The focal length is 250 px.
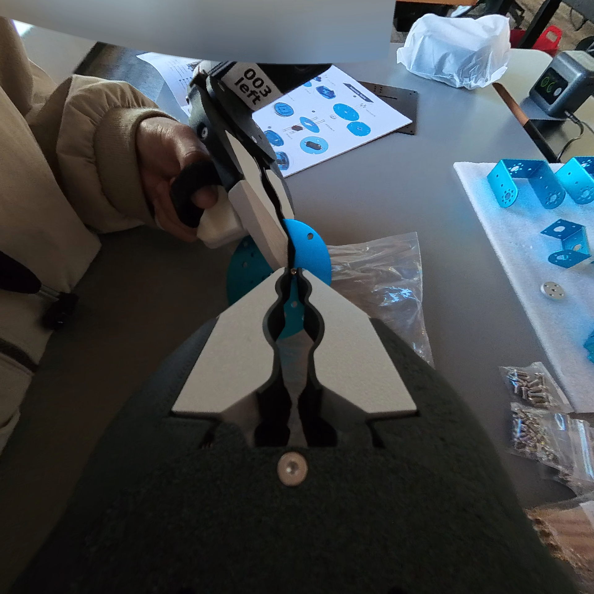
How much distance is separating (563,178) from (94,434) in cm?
57.4

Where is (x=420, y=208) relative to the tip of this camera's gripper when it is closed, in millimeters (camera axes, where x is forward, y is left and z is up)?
(150, -151, 92)

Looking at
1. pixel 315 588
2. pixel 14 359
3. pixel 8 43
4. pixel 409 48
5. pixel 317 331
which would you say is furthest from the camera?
pixel 409 48

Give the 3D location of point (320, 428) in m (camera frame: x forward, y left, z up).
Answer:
(0.191, -0.018, -0.101)

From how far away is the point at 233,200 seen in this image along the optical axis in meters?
0.15

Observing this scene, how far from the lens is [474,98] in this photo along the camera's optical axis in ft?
1.41

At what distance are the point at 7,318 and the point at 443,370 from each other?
33.8 centimetres

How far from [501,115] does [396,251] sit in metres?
0.38

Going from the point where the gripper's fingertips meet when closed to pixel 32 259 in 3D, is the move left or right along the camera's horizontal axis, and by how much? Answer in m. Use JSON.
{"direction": "left", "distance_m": 0.202}

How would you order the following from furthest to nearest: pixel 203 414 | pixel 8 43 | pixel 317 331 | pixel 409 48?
pixel 409 48, pixel 8 43, pixel 317 331, pixel 203 414

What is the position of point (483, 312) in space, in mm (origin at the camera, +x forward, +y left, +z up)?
(242, -181, -15)

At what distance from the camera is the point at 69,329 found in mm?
218

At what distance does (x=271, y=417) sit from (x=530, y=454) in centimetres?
19.4

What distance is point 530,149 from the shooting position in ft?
1.21

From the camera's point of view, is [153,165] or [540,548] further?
[153,165]

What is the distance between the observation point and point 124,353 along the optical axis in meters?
0.21

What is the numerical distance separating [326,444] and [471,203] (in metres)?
0.33

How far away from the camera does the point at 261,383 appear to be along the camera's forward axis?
71 mm

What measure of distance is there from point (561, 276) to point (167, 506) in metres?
0.37

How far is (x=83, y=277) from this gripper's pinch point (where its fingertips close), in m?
0.23

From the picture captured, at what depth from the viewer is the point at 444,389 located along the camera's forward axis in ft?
0.23

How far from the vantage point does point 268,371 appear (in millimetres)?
75

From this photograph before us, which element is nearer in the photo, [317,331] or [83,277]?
[317,331]

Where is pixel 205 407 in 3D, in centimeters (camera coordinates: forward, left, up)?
(6.5, 2.4, -2.9)

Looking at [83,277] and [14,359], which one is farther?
[83,277]

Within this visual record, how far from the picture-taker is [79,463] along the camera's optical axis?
175 mm

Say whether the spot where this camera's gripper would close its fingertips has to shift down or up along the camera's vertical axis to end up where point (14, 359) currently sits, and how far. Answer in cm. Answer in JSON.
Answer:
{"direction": "down", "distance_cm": 6.1}
